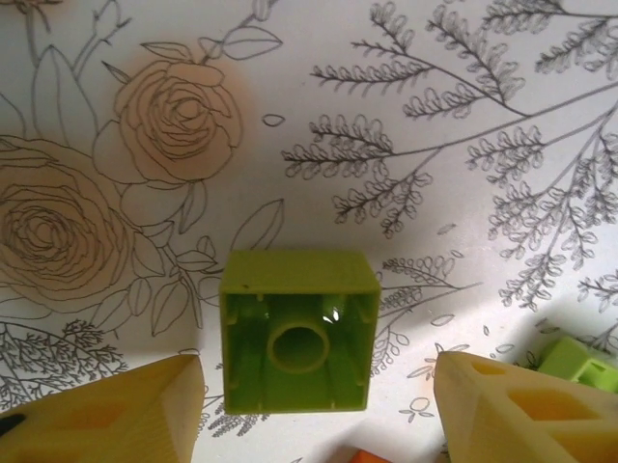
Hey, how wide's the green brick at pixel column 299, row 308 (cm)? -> Just about 3.1 centimetres.
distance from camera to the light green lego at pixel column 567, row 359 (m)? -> Estimated at 0.102 metres.
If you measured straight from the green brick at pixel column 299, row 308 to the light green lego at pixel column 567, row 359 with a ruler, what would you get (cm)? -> Around 7.9 centimetres, point to point.
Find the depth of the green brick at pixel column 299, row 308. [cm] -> Estimated at 7.9 centimetres.
